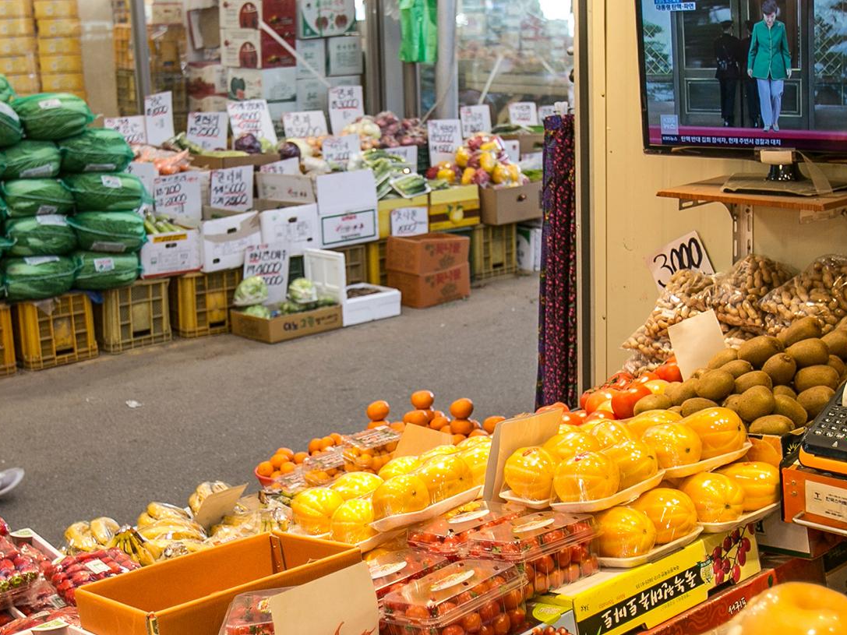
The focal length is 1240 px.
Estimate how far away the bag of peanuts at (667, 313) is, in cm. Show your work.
Edges: (708, 274), (632, 371)
Actual span: about 39.9 cm
Span in pixels = sqrt((708 - 632)^2 + (371 - 274)^2) = 123 px
Distance from the camera = focal length * actual span / span in pixels = 1240 * 39.9 / 123 = 402.2 cm
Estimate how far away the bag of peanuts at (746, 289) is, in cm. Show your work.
Edges: (766, 257), (726, 333)
Actual span: about 26.7 cm
Span in pixels = sqrt((766 - 726)^2 + (333 - 257)^2) = 86 px
Distance from the camera = focal length * actual span / span in pixels = 1240 * 26.7 / 86 = 385.0 cm
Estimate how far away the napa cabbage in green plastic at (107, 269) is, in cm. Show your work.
Edges: (74, 270), (140, 270)
Actual span: about 39.0 cm
Span in pixels = 140 - 74 = 66 px
Distance from the camera = focal length * actual span / span in pixels = 1240 * 39.0 / 66 = 732.7 cm
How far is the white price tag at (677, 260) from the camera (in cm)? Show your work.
Edges: (650, 271), (707, 250)
Actual span: about 21.1 cm
Span in pixels = sqrt((707 - 650)^2 + (271 - 250)^2) = 61 px
Distance from the camera = focal length * actual span / span in pixels = 1240 * 21.1 / 61 = 428.9 cm
